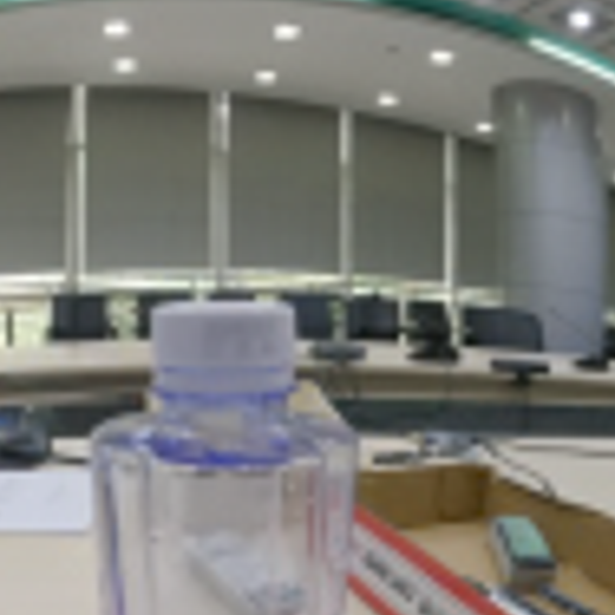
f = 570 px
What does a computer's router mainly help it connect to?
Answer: A network or the internet
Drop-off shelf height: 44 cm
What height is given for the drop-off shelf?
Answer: 44 cm
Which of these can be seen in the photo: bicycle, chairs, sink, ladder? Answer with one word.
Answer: Chairs
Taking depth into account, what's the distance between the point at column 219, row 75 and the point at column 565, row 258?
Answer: 3.40 m
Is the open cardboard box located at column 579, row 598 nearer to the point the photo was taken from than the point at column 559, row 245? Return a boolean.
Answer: True
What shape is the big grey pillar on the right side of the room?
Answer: The pillar is a tall, round cylinder.
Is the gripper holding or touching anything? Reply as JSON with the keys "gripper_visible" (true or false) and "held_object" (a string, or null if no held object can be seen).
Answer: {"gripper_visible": false, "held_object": null}
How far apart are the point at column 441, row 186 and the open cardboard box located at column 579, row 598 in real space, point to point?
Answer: 6.49 m
